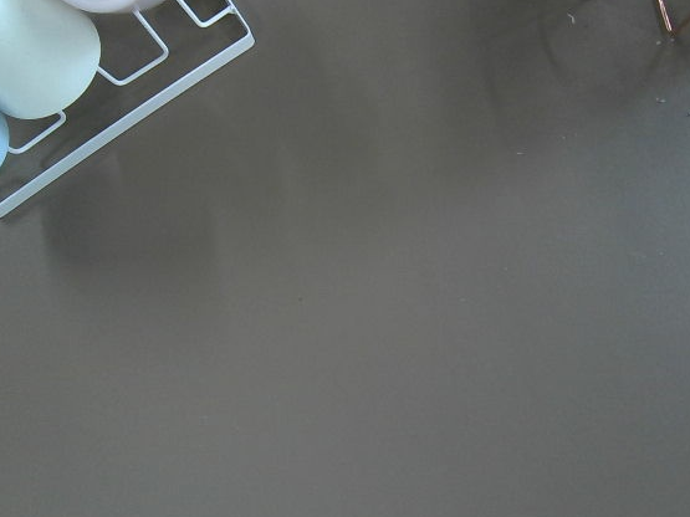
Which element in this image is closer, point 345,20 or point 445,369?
point 445,369

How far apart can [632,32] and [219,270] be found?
330 millimetres

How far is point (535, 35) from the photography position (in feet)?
1.327

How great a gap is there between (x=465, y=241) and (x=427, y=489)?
0.530 feet

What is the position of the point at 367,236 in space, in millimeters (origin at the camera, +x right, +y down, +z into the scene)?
(15, -15, 393)

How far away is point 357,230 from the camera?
39.4cm

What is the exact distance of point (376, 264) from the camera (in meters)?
0.390

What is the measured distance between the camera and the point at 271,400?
38.3 cm

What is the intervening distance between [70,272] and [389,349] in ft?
0.747

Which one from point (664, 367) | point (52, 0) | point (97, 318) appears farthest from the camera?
point (97, 318)

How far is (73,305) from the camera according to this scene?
39.9cm

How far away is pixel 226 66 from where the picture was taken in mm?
415

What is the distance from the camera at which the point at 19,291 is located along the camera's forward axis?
402mm

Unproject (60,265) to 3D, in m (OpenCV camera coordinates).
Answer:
(-0.199, 0.005, 0.403)

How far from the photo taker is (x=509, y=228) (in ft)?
1.274

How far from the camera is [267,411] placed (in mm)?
382

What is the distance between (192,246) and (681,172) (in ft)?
1.097

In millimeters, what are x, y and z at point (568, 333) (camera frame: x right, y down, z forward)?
(145, 49, 377)

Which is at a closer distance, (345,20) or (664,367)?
(664,367)

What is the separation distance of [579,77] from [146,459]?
0.391 m

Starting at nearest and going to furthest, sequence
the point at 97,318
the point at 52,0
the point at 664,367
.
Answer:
1. the point at 52,0
2. the point at 664,367
3. the point at 97,318

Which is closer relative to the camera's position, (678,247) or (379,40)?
(678,247)

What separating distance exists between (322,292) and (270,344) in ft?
0.162
